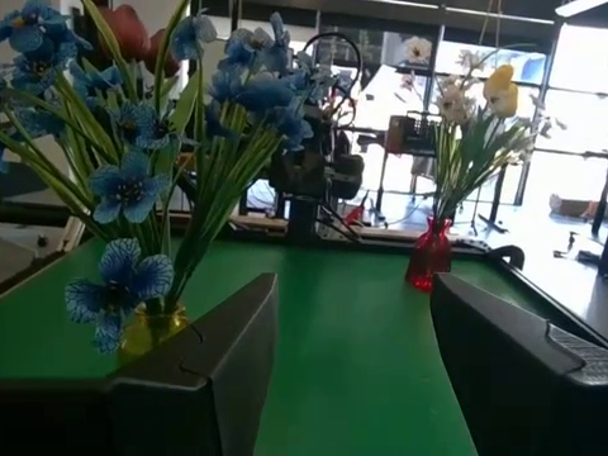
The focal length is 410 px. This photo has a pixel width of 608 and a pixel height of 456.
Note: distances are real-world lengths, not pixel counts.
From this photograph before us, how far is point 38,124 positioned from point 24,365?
0.261 metres

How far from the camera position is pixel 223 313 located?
0.080 m

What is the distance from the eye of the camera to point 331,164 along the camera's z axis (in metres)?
0.602

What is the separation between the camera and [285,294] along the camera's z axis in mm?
563

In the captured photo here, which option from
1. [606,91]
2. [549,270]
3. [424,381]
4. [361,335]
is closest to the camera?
[424,381]

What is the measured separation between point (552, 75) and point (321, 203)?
4.820 meters

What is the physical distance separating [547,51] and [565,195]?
1.594 meters

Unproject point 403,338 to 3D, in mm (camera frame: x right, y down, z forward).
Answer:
(116, 128, 471)

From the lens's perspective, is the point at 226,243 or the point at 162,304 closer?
the point at 162,304

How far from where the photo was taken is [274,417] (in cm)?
33.7

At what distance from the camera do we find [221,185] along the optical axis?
0.950 feet

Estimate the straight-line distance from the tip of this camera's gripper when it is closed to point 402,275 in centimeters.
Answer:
57.7

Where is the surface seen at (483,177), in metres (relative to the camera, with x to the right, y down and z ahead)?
(0.262, -0.073, 0.585)

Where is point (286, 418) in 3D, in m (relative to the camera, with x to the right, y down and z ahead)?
(-0.013, 0.155, 0.337)

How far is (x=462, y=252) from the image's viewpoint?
79.3 centimetres

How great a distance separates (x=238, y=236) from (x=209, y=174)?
0.497 meters

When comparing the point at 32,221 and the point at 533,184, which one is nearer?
the point at 32,221

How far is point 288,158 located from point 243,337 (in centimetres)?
52.2

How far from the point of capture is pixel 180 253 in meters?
0.304

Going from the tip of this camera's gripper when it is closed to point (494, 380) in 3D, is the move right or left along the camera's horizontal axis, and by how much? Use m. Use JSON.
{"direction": "right", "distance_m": 0.019}

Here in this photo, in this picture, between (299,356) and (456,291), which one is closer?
(456,291)

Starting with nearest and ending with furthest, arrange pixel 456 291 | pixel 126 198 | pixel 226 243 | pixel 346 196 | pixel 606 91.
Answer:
1. pixel 456 291
2. pixel 126 198
3. pixel 346 196
4. pixel 226 243
5. pixel 606 91

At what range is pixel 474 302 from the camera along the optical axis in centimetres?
8.3

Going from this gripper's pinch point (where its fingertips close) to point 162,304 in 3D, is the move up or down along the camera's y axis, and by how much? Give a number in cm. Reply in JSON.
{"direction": "down", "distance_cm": 3.9}

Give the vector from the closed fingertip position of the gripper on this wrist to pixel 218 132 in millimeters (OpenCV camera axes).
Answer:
(-73, -81, 167)

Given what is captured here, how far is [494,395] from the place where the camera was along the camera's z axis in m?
0.074

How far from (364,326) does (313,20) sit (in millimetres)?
4758
